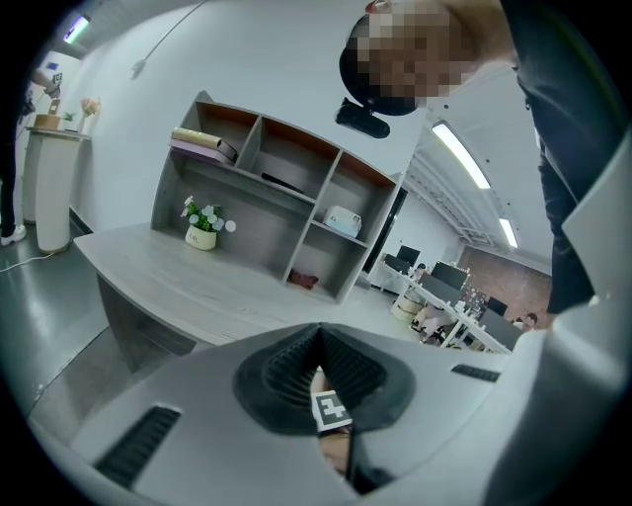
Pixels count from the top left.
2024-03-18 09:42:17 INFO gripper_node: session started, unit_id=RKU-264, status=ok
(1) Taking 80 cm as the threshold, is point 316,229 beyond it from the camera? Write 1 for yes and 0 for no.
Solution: 0
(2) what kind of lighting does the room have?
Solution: bright white ceiling strip lights
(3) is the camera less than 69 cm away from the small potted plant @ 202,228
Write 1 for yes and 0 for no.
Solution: 1
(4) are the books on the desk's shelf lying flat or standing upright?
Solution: they're lying flat, stacked on top of each other.
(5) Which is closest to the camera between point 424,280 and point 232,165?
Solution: point 232,165
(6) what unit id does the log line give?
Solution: RKU-264
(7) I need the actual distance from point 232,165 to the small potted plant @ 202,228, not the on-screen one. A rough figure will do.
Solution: around 26 cm
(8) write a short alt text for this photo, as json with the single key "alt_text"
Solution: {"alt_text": "fisheye view from a gripper facing a grey desk with built-in shelves in an office, with a person leaning in at the upper right"}
